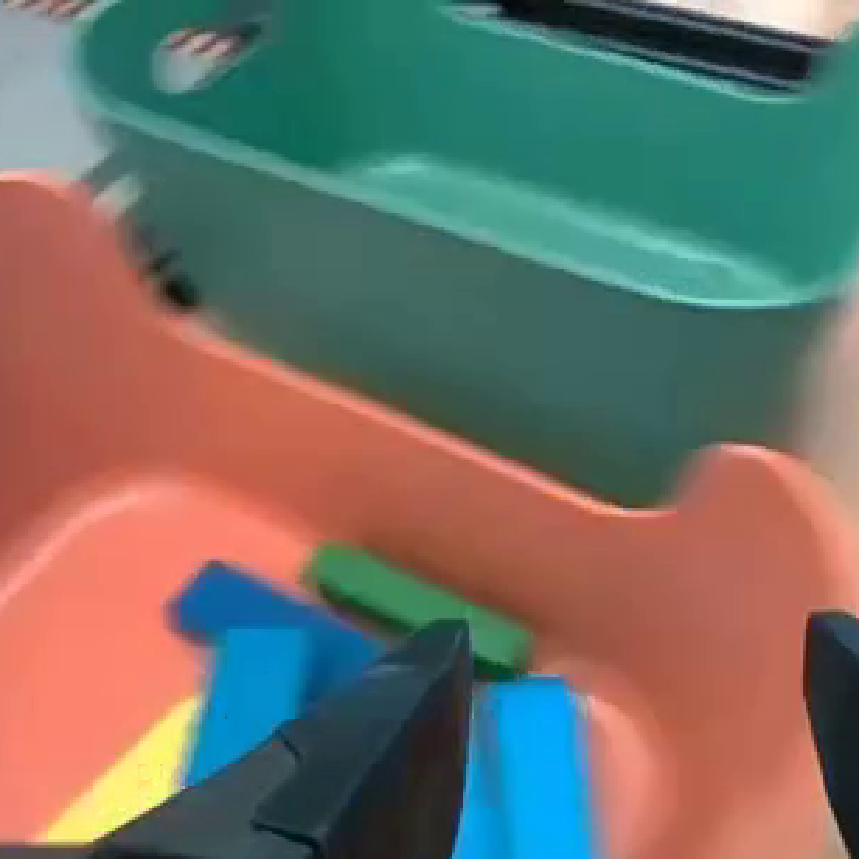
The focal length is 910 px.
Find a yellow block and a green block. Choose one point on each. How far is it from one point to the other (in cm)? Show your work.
Yellow block: at (138, 781), depth: about 25.7 cm
Green block: at (357, 579), depth: about 29.3 cm
Offset in the image plane: about 7.8 cm
Depth offset = 29.3 - 25.7 = 3.6 cm
Straight-line distance = sqrt(offset in the image plane^2 + depth offset^2) = sqrt(7.8^2 + 3.6^2) = 8.6 cm
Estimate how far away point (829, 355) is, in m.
0.39
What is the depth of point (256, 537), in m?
0.32
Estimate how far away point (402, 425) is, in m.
0.26
